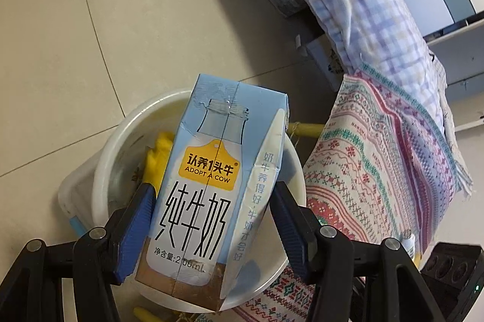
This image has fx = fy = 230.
1. Is the light blue milk carton near <206, 193> more than 1 inch in width? Return a boolean.
true
2. Which side is the white trash bucket near <116, 148> on compared to the light blue milk carton near <206, 193> in the image, right or left?
left
